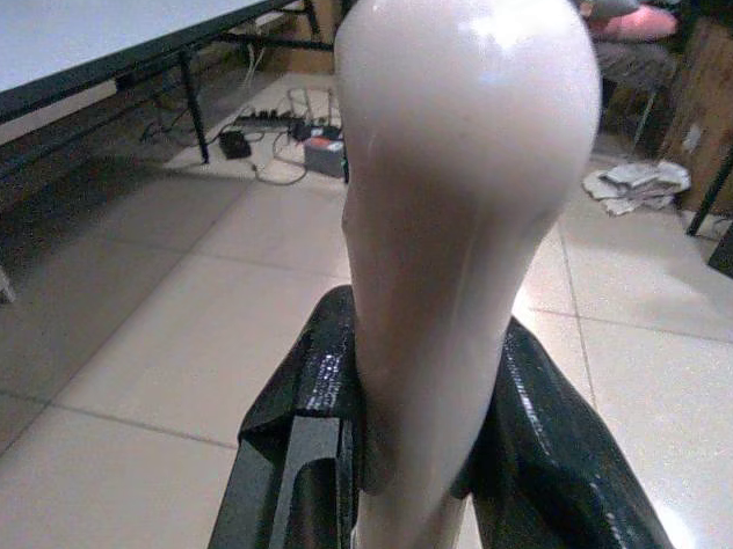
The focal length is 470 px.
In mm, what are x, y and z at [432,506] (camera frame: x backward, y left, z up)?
(-72, -10, -35)

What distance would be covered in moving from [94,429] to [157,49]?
2.243ft

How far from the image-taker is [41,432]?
0.88 meters

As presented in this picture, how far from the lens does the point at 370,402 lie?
6.4 centimetres

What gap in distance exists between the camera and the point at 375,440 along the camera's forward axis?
68 millimetres

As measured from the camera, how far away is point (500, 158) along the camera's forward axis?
0.221 feet

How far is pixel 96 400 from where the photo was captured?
3.039 ft

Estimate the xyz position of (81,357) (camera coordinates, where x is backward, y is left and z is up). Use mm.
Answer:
(-1006, 607, -177)

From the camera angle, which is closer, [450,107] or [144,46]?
[450,107]

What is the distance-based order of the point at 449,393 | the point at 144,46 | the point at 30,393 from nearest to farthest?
the point at 449,393 → the point at 144,46 → the point at 30,393

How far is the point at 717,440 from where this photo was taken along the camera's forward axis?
2.904 ft

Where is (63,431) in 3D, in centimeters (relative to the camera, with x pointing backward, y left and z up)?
(-88.0, 56.6, -29.3)

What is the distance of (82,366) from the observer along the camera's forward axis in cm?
98.7

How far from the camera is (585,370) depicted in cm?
100.7

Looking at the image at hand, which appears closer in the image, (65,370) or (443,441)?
(443,441)

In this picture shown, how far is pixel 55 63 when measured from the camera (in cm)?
50.5

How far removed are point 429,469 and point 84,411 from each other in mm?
1033

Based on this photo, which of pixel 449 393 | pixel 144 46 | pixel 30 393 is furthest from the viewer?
pixel 30 393

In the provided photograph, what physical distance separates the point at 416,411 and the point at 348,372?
1.0 cm

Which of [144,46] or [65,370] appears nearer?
[144,46]

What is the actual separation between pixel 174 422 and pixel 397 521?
0.93 m
